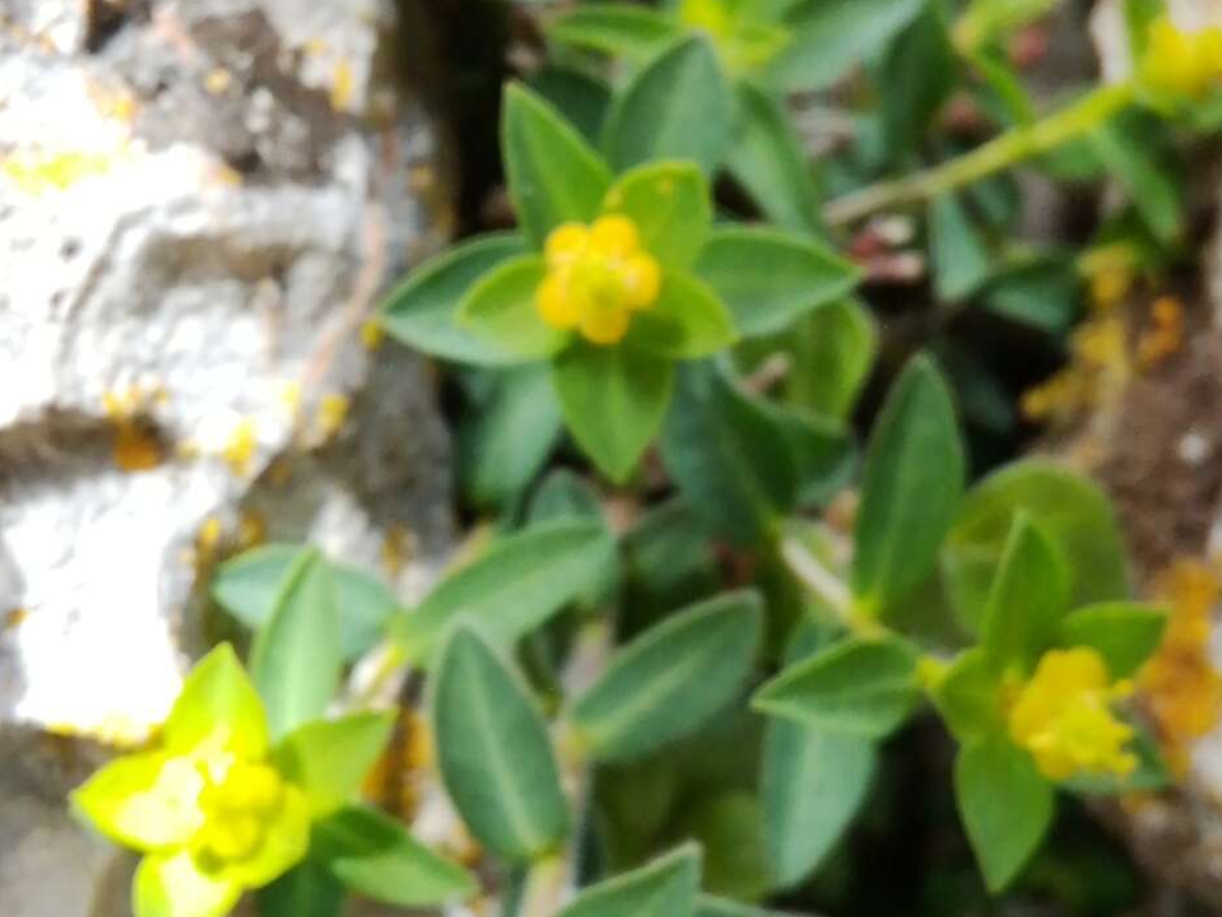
Would you mind estimating how wide the green leaf located at x=906, y=487 is? Reply in plain English. -> My estimate is 0.5 cm.
From the plant stem located at x=985, y=158, how far is the green leaf located at x=906, y=487? Reply in plain English. -> I get 2.4 cm.
How long is the green leaf located at x=906, y=487 in reality? Reply in plain English. -> About 1.3 cm, I think.
Checking: how far is the green leaf located at x=906, y=487 from my camera right now? Reply in plain English. -> I'd say 12.3 cm.
Judging by the image, how wide do you think the plant stem located at x=985, y=158 is? Reply in plain English. -> 0.2 cm wide.
